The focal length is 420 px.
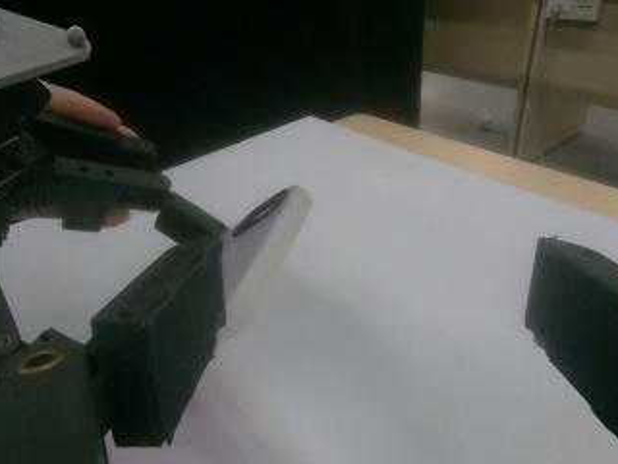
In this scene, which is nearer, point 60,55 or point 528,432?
point 60,55

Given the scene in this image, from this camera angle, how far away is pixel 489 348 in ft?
0.824

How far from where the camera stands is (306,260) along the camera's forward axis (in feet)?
1.137

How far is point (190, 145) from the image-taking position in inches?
51.18

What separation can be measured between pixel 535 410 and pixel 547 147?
1899 millimetres

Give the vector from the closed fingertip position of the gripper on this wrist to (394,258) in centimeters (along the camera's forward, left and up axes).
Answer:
(22.3, -5.3, -1.4)

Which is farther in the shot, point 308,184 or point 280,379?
point 308,184

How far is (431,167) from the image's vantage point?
1.493 feet

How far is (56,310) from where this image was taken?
332 mm

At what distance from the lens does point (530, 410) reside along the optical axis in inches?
8.46

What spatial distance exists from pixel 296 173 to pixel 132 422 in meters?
0.421

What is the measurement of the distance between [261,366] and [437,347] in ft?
0.362

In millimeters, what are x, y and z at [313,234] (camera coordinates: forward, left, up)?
(375, -5, -3)

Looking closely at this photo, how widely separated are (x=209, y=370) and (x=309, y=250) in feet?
0.428

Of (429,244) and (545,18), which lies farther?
(545,18)

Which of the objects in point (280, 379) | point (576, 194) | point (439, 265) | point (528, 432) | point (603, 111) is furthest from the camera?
point (603, 111)

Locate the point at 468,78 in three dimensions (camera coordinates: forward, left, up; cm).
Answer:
(172.8, -67.4, 65.0)

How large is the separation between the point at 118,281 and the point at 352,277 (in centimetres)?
19.1

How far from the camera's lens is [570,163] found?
68.26 inches

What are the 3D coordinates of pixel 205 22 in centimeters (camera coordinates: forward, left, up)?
(119.6, 28.8, 58.8)

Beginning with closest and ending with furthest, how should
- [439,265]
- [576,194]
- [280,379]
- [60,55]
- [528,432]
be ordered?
[60,55] < [528,432] < [280,379] < [439,265] < [576,194]

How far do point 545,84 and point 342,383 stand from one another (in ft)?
5.408

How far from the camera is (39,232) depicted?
1.409ft

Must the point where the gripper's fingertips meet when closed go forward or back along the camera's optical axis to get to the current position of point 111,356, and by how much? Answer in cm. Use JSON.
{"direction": "back", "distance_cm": 4.7}

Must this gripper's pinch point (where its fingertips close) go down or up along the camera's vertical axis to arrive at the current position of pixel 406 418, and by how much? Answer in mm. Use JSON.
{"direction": "down", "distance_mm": 94}

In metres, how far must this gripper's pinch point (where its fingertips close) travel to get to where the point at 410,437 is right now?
0.147

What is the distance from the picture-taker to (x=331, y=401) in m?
0.237
